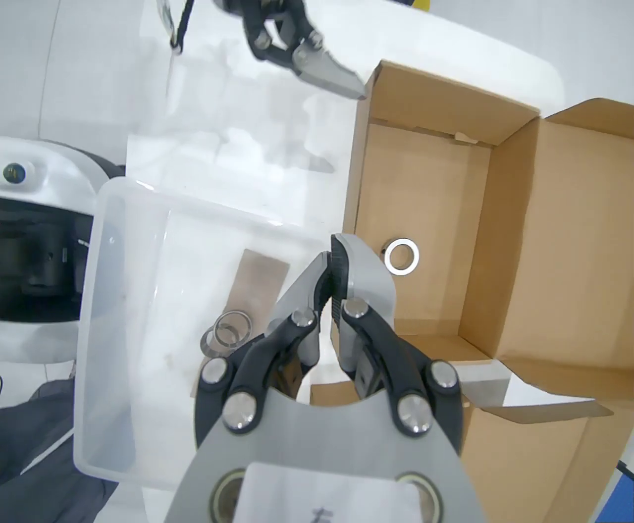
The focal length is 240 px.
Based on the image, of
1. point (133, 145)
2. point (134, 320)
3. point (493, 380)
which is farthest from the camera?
point (493, 380)

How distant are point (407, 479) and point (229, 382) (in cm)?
5.1

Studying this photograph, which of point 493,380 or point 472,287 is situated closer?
point 472,287

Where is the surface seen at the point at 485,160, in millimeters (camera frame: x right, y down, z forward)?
(231, -129, 329)

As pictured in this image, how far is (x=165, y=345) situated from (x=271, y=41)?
13.55 inches

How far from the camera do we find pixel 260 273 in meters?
0.305

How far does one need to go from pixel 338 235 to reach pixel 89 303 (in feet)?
0.718

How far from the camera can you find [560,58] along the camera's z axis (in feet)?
3.585

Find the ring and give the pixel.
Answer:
(402,255)

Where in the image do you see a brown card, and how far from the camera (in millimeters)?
(260,283), 306 millimeters

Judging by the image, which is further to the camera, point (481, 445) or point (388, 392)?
point (481, 445)

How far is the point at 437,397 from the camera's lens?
6.4 cm

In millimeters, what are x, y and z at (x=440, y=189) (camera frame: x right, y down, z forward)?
(164, -84, 326)

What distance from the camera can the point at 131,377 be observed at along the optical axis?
293 millimetres

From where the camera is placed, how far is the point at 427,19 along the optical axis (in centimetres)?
29.2

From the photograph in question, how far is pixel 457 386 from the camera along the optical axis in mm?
66

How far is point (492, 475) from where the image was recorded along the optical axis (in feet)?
1.082

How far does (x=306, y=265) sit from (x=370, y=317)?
0.231m

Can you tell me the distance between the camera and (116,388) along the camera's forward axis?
27.5 cm

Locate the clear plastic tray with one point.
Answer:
(95, 297)
